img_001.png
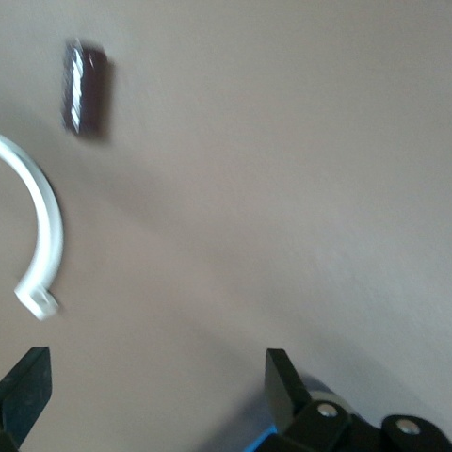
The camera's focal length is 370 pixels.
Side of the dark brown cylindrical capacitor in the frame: left.
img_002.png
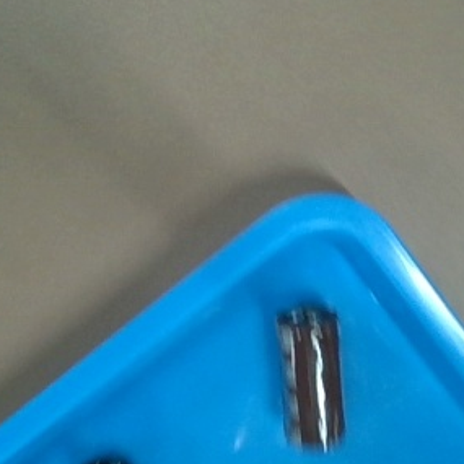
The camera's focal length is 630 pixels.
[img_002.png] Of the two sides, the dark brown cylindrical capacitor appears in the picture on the right.
